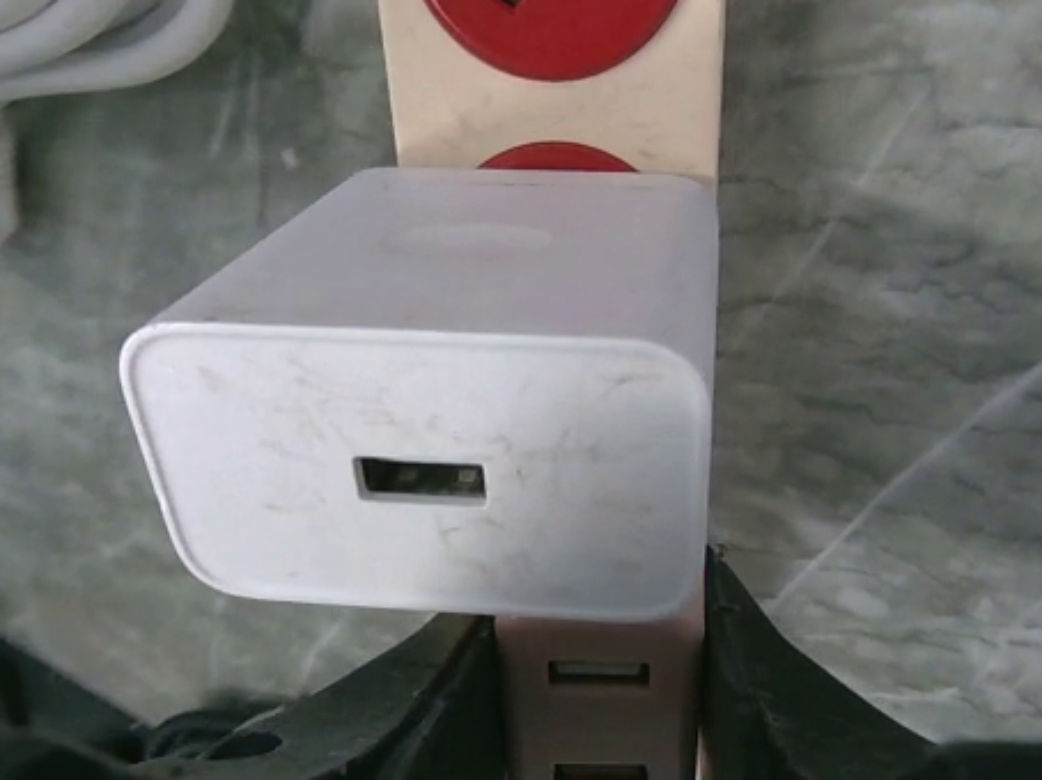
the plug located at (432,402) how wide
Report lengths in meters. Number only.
0.053

